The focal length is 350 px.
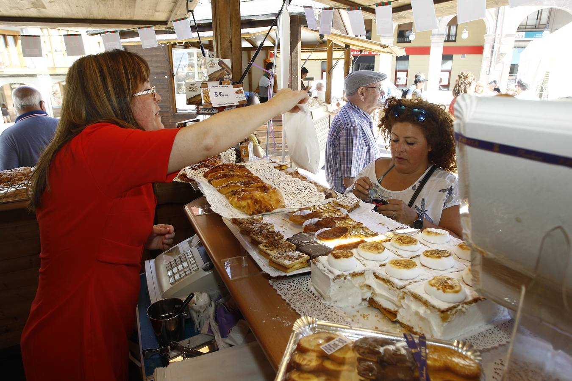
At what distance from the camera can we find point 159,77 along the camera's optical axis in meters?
8.55

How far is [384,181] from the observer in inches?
106

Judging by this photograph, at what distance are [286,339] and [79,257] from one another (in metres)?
1.01

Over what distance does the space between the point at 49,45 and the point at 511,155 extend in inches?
454

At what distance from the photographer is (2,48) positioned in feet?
27.4

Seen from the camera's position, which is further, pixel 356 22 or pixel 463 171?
pixel 356 22

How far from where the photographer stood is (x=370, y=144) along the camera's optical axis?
3643 mm

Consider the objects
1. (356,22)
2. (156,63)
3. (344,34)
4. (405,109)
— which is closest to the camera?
(405,109)

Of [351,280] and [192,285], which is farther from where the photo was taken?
[192,285]

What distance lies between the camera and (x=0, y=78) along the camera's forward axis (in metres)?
8.78

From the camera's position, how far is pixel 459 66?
2289cm

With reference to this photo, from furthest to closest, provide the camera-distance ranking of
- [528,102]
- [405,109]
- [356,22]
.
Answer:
[356,22], [405,109], [528,102]

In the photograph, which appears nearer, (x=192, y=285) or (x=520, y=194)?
(x=520, y=194)

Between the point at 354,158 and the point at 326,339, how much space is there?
2.83 meters

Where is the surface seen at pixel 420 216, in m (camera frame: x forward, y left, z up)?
(2.34, -0.89, -0.18)

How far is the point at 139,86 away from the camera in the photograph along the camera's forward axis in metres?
1.60

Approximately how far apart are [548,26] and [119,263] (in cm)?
2785

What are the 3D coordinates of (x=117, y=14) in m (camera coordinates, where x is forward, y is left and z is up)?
(4.07, 1.96, 2.05)

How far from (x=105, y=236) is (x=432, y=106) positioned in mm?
2258

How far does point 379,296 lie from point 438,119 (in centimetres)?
173

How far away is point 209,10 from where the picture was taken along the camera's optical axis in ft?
21.0

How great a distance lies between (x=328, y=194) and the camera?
7.08 ft

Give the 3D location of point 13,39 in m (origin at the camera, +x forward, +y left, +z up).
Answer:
(8.65, 6.73, 3.74)
